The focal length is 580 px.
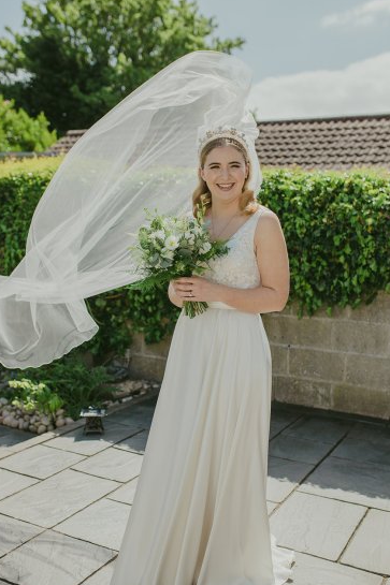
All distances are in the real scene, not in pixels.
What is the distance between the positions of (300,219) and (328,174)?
0.48 m

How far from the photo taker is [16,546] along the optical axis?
3.21 metres

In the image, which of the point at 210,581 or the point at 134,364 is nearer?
the point at 210,581

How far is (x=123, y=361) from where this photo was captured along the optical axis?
6.74 meters

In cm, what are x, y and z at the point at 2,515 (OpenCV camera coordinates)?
(-119, 138, 358)

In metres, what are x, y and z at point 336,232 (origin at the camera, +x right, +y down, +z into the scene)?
(1.28, -0.54, 5.22)

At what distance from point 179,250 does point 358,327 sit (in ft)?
10.8

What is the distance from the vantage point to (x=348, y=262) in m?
5.22

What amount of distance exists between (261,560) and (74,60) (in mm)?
32676

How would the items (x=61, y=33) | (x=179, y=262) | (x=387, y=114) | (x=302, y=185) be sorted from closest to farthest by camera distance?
(x=179, y=262) → (x=302, y=185) → (x=387, y=114) → (x=61, y=33)

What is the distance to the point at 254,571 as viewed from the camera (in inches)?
109

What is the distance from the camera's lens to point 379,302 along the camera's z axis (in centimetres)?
529

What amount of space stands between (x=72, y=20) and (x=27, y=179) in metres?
30.4

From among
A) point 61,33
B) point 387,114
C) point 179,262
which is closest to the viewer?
point 179,262

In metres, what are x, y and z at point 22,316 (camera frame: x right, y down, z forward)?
(-1.07, 0.15, 3.61)

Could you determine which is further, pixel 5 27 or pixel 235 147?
pixel 5 27

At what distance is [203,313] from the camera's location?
2792 mm

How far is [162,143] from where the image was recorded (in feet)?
10.8

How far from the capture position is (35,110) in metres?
31.2

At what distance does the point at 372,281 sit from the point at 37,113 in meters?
29.5

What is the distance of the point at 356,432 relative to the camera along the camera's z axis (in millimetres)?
5040

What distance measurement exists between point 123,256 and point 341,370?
297 centimetres

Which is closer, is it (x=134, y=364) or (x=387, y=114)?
(x=134, y=364)
